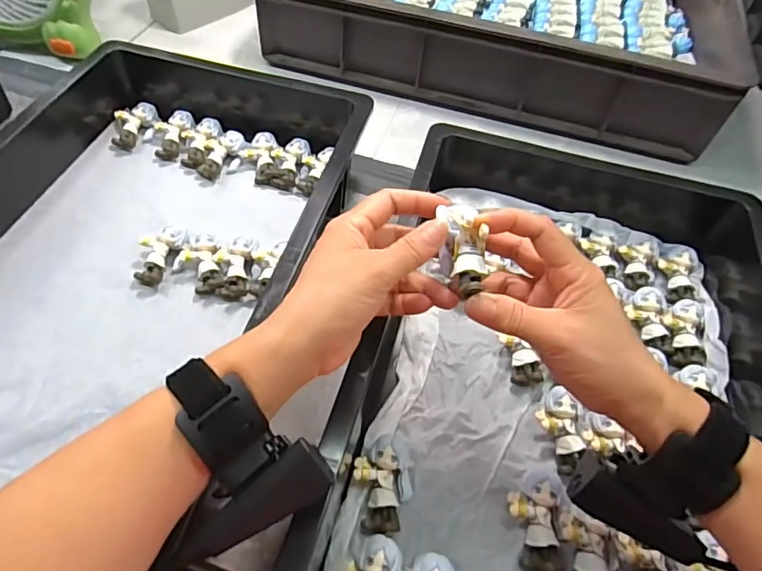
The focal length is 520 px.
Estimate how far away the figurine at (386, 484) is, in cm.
35.8
